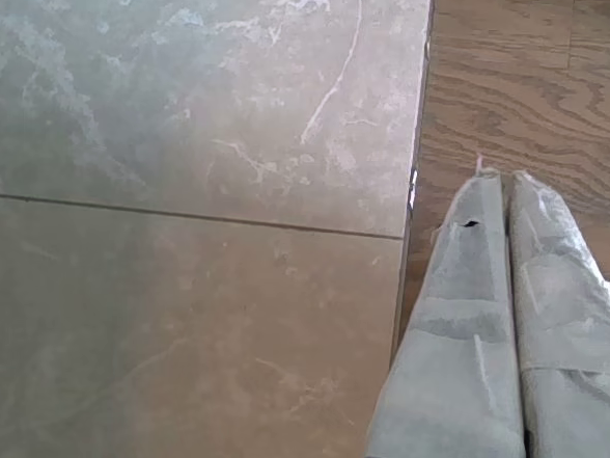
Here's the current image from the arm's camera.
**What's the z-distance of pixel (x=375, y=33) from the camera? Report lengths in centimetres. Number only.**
61

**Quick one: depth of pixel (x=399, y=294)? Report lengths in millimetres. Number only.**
586

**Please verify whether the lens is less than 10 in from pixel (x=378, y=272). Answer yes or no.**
No

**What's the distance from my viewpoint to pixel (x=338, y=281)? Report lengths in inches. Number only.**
24

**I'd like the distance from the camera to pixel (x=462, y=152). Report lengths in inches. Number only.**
23

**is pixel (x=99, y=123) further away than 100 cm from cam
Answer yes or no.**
No

